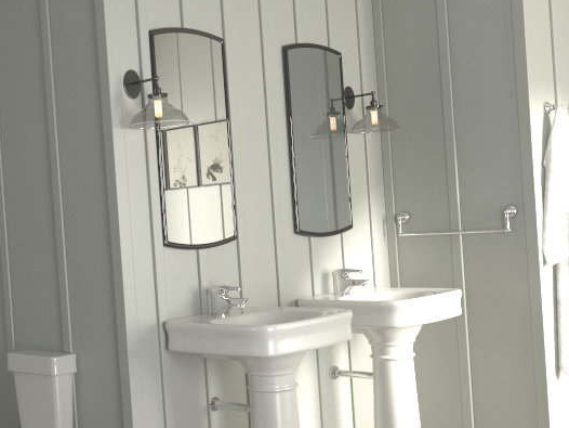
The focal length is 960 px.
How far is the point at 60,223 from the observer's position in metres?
3.73

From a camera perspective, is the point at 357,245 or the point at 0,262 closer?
the point at 0,262

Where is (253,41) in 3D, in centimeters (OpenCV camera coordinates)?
(-13, -74, 416)

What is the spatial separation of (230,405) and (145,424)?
0.37 m

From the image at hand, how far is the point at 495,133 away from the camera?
451 centimetres

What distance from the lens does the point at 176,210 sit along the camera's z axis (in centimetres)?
372

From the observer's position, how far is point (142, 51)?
3.63m

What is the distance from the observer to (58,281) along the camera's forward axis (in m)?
3.76

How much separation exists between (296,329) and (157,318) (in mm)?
577

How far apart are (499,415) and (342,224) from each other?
3.68 feet

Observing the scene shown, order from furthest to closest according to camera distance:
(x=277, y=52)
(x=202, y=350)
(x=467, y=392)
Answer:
(x=467, y=392), (x=277, y=52), (x=202, y=350)

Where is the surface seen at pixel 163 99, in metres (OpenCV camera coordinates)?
(-0.44, -0.42, 3.49)

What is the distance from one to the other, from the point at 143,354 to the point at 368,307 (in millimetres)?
983

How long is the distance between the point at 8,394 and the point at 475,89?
252cm

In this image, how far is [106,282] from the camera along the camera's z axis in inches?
141

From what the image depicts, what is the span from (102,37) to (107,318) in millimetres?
1055

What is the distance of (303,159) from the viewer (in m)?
4.36

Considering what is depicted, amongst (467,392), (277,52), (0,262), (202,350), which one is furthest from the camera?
(467,392)

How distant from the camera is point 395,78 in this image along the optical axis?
482cm

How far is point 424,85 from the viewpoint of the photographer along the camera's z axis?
15.5 ft

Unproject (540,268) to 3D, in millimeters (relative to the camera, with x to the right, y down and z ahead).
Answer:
(1106, 239, 4404)

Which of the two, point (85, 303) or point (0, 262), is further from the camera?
point (0, 262)
